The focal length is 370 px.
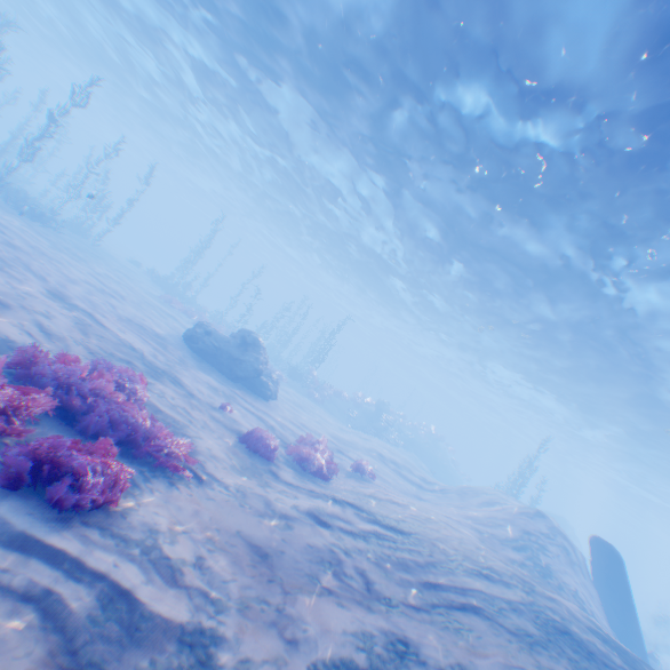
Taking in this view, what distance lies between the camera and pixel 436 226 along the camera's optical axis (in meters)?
20.1

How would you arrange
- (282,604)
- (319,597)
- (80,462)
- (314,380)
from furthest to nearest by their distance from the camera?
(314,380) → (319,597) → (282,604) → (80,462)

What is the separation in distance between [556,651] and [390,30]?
15.7m

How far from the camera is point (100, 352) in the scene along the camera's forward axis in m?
9.06

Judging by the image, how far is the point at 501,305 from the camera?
2320 centimetres

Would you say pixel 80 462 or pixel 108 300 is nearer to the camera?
pixel 80 462

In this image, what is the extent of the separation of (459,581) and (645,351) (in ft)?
57.5

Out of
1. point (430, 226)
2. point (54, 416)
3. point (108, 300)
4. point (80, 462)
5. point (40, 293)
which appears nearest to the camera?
point (80, 462)

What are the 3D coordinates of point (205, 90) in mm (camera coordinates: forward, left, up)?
(24310, 8337, 15759)

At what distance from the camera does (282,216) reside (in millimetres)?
37901

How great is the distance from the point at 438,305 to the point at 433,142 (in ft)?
57.9

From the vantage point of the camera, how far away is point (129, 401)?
6511 millimetres

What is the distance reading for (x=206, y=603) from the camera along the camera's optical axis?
405cm

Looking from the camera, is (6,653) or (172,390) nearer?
(6,653)

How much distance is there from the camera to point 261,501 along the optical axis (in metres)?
7.00

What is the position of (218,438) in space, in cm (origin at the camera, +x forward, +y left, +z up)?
(897, 281, -253)

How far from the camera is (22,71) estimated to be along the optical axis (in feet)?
207

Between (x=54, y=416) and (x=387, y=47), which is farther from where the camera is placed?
(x=387, y=47)

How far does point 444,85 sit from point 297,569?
14151mm

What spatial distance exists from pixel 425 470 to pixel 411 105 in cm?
2408

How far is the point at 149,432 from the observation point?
626 centimetres

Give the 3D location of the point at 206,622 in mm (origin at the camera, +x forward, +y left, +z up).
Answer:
(3818, 1338, -3012)

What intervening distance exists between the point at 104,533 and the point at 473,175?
52.6ft
